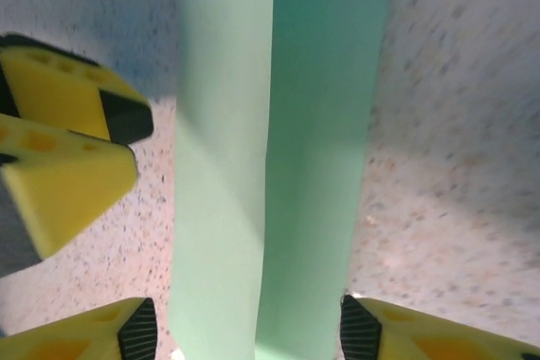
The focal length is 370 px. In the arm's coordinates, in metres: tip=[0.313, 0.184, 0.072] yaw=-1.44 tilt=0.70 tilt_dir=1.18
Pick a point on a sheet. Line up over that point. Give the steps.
Sheet: at (318, 136)
Where the gripper would land: (347, 248)
Error right in the picture ~ -0.012 m
Error up in the picture ~ 0.043 m
Picture right, in the arm's axes = (cos(yaw), sin(yaw)) = (cos(-1.44), sin(-1.44)) = (0.130, -0.991)
Picture up, in the arm's axes = (-sin(yaw), cos(yaw)) = (0.991, 0.130)
Move = error right * picture right + error up * picture up = -0.012 * (0.130, -0.991) + 0.043 * (0.991, 0.130) = (0.041, 0.017) m
Goal = tip + move = (0.313, 0.184) + (0.041, 0.017) = (0.354, 0.201) m
Length of the move = sqrt(0.041**2 + 0.017**2) = 0.044 m
Lined up before the move (within 0.02 m)? 0.044 >= 0.02, so no
